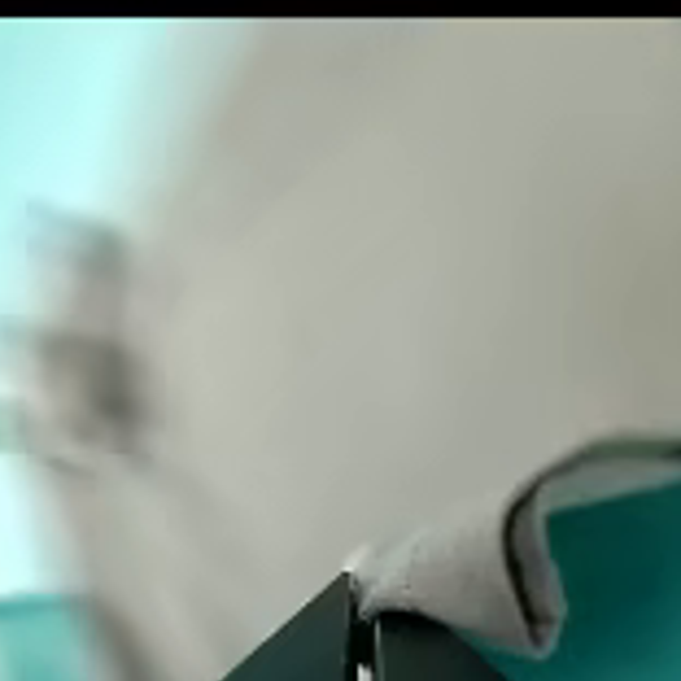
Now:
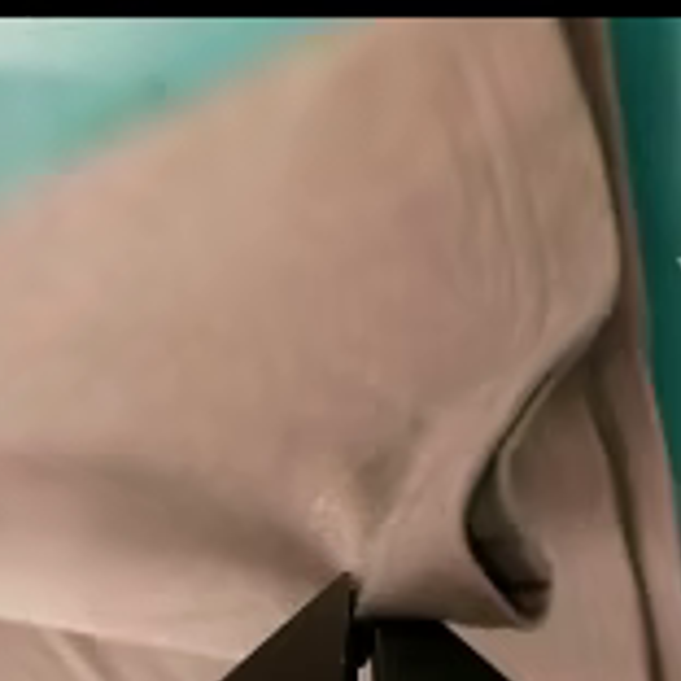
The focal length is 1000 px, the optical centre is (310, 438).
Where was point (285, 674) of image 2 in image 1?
on the gripper
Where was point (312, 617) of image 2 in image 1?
on the gripper
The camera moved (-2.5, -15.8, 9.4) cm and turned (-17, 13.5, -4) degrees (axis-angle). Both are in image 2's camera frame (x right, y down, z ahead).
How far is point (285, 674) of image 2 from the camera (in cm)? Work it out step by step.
Same point in image 1: it moves with the camera, so can't triangulate
Depth by eye ≈ 14.6 cm
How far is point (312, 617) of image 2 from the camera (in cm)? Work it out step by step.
Same point in image 1: it moves with the camera, so can't triangulate
Depth by eye ≈ 17.2 cm
